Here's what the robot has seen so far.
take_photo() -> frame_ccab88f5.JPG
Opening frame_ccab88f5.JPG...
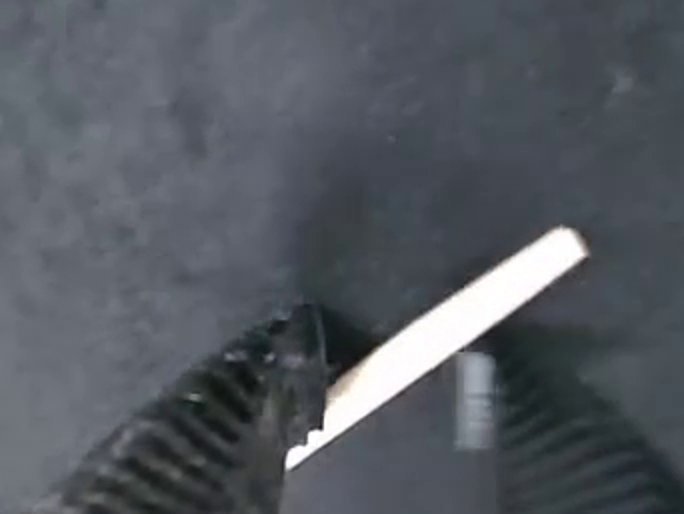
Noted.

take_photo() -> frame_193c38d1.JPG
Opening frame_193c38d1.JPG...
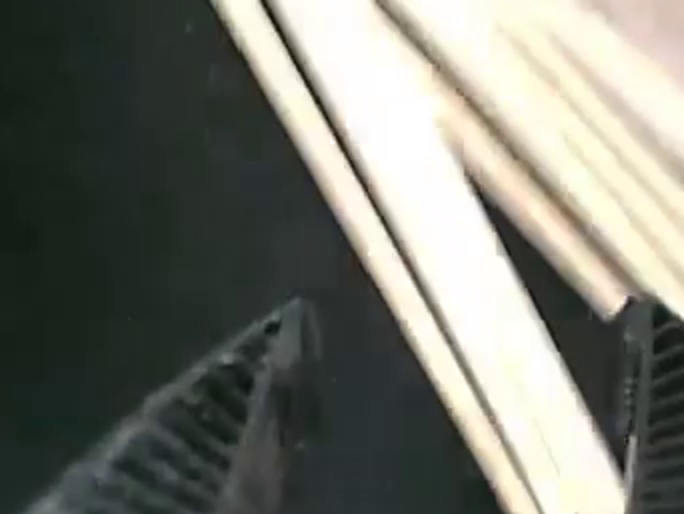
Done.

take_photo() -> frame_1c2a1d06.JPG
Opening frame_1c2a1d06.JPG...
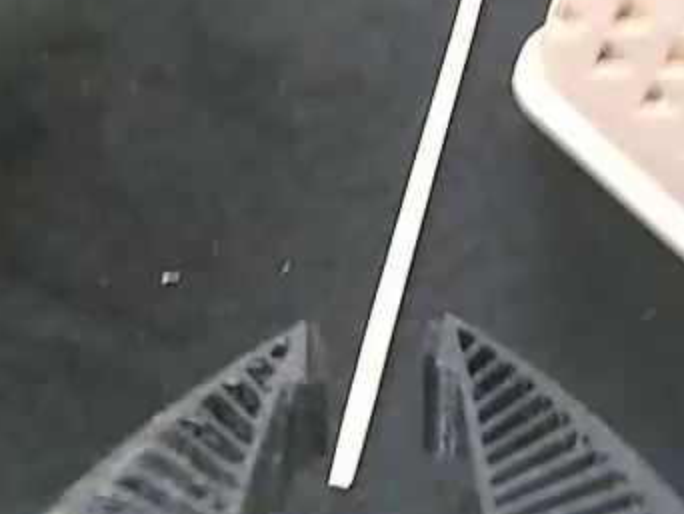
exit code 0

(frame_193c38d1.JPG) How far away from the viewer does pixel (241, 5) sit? approx. 21cm
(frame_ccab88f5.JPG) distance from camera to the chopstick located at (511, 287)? approx. 13cm
